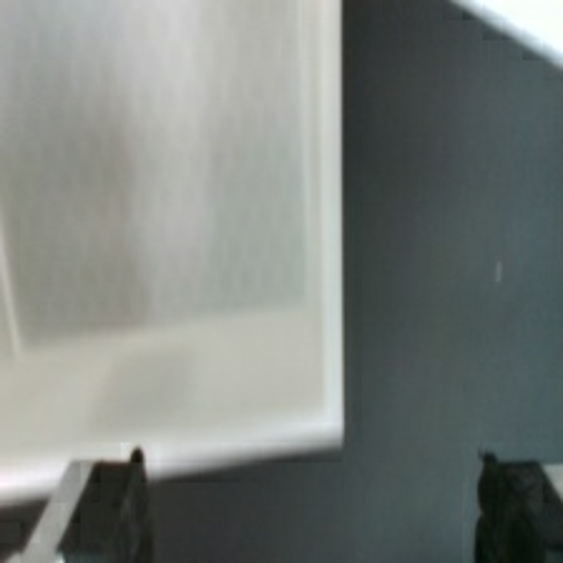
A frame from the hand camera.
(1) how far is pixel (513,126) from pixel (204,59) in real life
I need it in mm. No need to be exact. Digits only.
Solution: 104
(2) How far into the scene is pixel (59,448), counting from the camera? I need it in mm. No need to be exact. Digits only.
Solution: 144
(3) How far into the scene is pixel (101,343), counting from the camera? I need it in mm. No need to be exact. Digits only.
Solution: 138
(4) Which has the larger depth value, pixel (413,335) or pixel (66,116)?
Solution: pixel (413,335)
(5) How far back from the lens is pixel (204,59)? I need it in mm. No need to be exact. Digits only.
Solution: 124
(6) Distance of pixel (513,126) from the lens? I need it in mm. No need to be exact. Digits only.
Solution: 136
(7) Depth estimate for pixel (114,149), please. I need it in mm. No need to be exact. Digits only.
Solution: 127
